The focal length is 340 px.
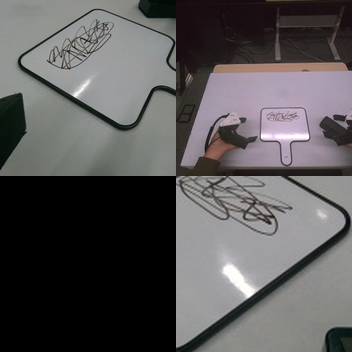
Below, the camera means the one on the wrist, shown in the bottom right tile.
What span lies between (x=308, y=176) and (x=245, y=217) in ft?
0.222

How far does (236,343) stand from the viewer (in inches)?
7.18

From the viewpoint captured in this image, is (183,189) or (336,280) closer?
(336,280)

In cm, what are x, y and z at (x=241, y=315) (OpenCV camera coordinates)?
(-1.3, 2.9, 19.4)

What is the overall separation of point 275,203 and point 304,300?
85mm

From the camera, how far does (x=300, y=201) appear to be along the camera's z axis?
0.251 meters

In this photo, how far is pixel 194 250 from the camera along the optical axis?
22.5 centimetres

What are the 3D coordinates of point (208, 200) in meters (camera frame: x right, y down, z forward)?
(-0.043, -0.048, 0.258)

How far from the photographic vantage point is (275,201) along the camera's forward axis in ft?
0.829

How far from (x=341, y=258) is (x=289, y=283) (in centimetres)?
3.8

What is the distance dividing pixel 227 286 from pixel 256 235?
0.151 feet

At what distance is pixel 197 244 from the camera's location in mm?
229

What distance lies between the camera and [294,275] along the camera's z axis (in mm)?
210

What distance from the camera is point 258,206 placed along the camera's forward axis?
0.250 metres

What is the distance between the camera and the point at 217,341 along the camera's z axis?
183 mm

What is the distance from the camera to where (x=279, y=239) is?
0.227 m

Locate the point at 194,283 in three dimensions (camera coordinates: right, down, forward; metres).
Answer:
(-0.043, 0.012, 0.207)

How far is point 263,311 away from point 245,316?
10 mm
